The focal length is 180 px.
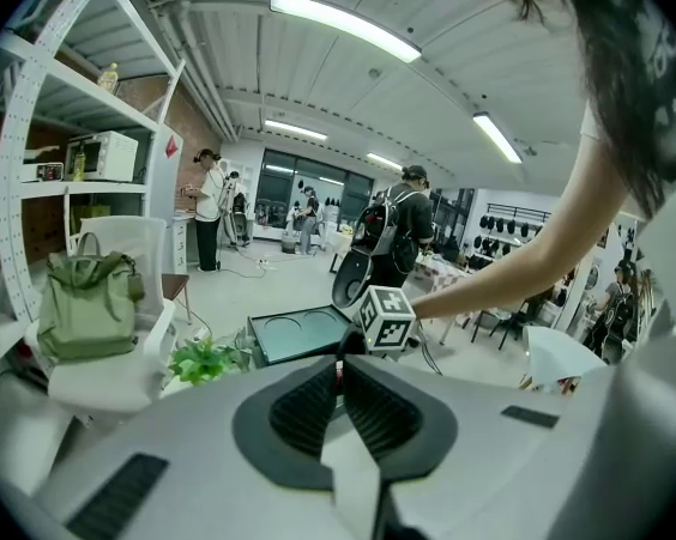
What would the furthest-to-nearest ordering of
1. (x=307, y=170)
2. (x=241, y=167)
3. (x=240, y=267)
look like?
(x=307, y=170), (x=241, y=167), (x=240, y=267)

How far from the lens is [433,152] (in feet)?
10.248

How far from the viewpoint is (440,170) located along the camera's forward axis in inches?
148.52

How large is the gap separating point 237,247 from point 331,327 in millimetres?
3595

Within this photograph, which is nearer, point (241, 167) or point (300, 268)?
point (300, 268)

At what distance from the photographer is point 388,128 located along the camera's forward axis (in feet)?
9.022

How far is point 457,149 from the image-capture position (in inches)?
103.31

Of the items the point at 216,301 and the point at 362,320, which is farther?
the point at 216,301

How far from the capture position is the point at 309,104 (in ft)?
7.971

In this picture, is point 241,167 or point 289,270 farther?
point 241,167

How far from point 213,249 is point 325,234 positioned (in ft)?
9.602

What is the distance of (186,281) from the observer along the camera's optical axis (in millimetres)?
1044

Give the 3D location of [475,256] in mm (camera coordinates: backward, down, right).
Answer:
(-3095, -256, 2726)

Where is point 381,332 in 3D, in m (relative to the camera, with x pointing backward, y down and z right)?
(-0.257, 0.093, 0.065)

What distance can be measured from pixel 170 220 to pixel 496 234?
475.3cm

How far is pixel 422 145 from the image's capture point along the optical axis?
2.986 meters

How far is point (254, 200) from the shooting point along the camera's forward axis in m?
4.108

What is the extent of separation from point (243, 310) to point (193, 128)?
2992 mm

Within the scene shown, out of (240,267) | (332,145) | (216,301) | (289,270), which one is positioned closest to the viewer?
(216,301)

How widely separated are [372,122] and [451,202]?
2.904 m

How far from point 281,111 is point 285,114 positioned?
107mm

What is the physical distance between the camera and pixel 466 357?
152.6 cm

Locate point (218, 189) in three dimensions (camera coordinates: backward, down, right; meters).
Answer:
(-1.882, -0.988, -1.468)
